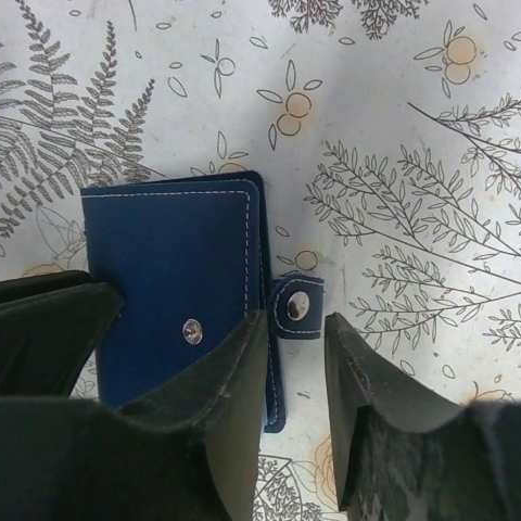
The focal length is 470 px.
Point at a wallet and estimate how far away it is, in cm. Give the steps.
Location: (176, 230)
Edges: (120, 314), (321, 296)
Size in the image = sqrt((321 - 120)^2 + (314 - 296)^2) = 202 px
Actual size ≈ 7.6 cm
Depth = focal length * actual size / size in the image = 470 * 7.6 / 202 = 17.7 cm
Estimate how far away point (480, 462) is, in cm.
3.2
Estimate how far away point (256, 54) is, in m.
0.176
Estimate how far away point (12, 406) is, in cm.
3.4
